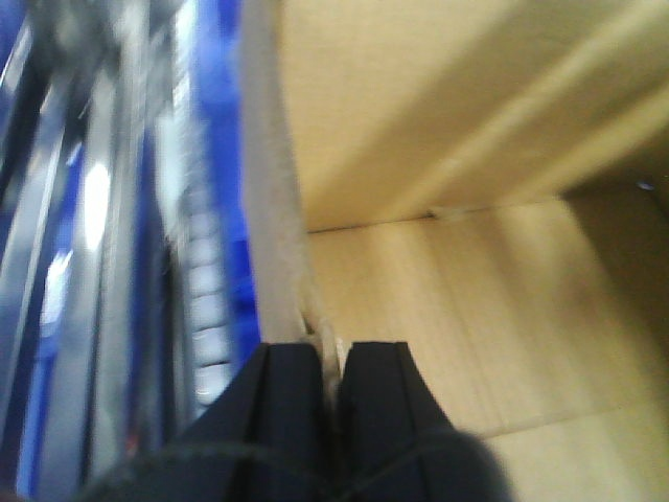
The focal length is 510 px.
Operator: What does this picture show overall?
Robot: A blurry close-up shows dark gripper fingers at the edge of a tan panel, with tan surfaces on the right and shiny metallic and blue shapes on the left.
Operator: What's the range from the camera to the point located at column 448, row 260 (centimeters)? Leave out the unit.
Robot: 35.8
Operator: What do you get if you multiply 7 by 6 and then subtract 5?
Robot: The result is 37, because 42 minus 5 is 37.
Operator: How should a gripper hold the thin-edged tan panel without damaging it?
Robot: Pinch its edge gently and squarely between the fingers so that it doesn't bend or get crushed.
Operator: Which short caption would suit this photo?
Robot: Dark gripper at a tan panel's edge
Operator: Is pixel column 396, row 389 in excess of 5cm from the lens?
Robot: yes
